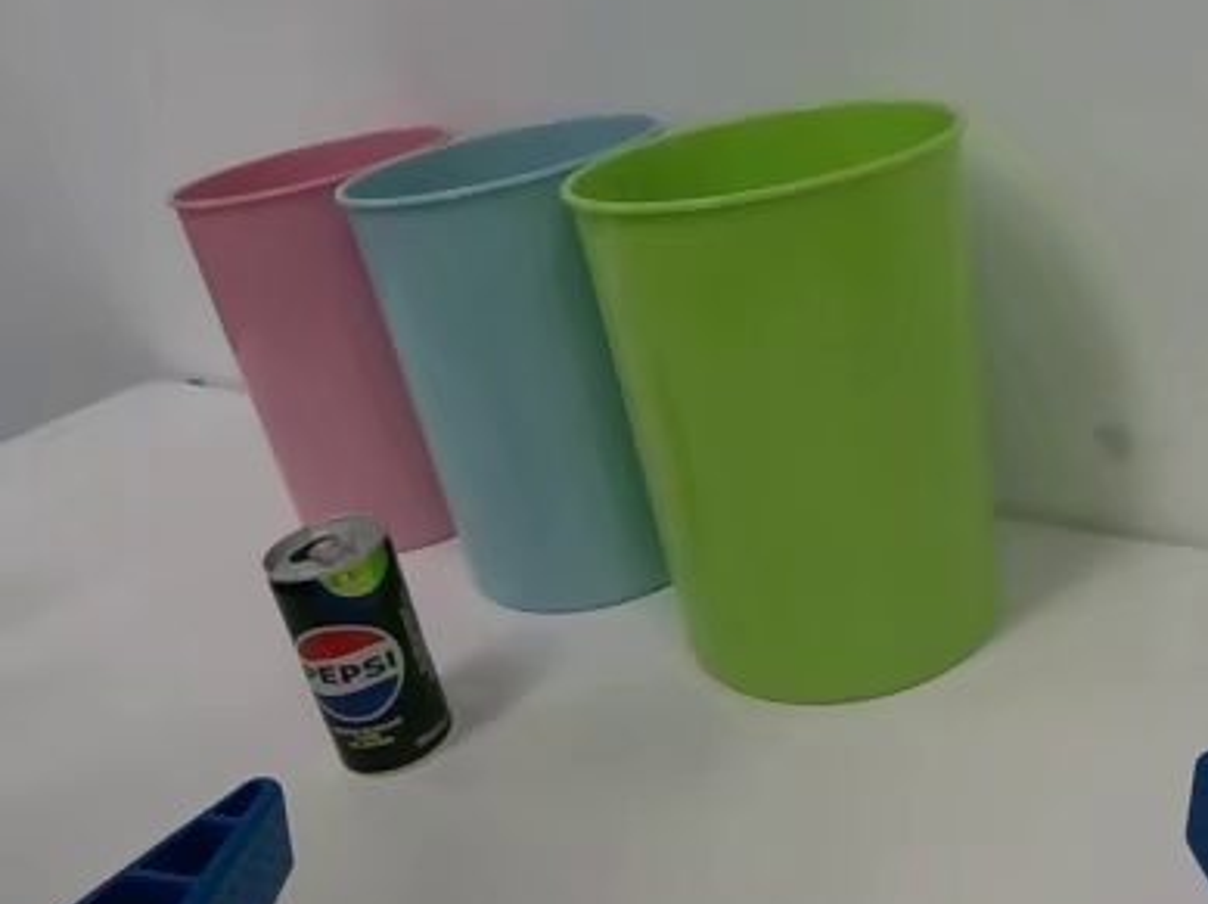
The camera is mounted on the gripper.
<question>Am I right that the can seen at (349, 610) is wider than 0.035m?</question>
<answer>Yes.</answer>
<question>Give the true size of the can seen at (349, 610) along its longest axis. [m] Round it.</question>
<answer>I'd put the can seen at (349, 610) at 0.11m.</answer>
<question>Find the distance between the light blue bin seen at (489, 305) and the can seen at (349, 610). [m] Round it.</question>
<answer>I'd say 0.15m.</answer>
<question>Of the pink bin seen at (287, 278) and the light blue bin seen at (489, 305), which has the smaller depth?</question>
<answer>Going with the light blue bin.</answer>
